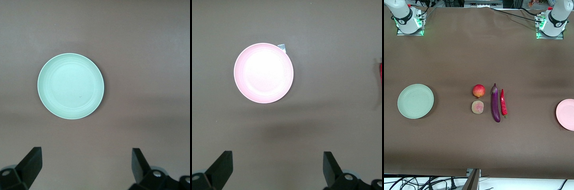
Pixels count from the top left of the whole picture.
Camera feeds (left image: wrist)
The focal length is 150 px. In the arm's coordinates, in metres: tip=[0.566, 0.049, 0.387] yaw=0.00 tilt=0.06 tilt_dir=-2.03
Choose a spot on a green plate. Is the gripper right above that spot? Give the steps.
Green plate: pixel (71, 86)
Going straight down, the gripper lands at: (97, 94)
Error right in the image ≈ -0.089 m
Error up in the image ≈ 0.028 m
Image right, in the arm's axes = (cos(yaw), sin(yaw)) = (cos(0.00), sin(0.00)) = (1.000, 0.000)
Image up, in the arm's axes = (-sin(yaw), cos(yaw)) = (0.000, 1.000)
Move = error right · image right + error up · image up = -0.089 · (1.000, 0.000) + 0.028 · (0.000, 1.000) = (-0.089, 0.028) m
Goal = tip + move = (0.566, 0.049) + (-0.089, 0.028) = (0.477, 0.077) m
Length of the move = √((-0.089)² + 0.028²) = 0.093 m
Lined up (within 0.02 m)? 0.093 ≥ 0.02, so no
